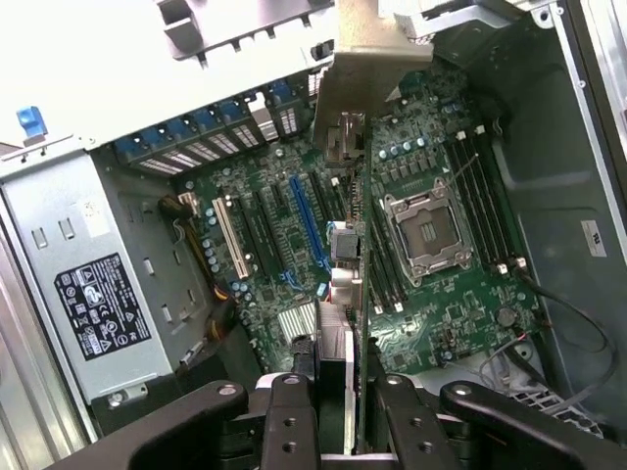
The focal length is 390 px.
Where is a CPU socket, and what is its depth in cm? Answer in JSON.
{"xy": [429, 245], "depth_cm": 40.3}
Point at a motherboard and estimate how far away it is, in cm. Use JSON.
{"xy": [447, 298], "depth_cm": 40.9}
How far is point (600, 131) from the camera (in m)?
0.26
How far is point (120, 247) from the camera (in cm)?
26.3
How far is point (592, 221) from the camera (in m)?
0.29
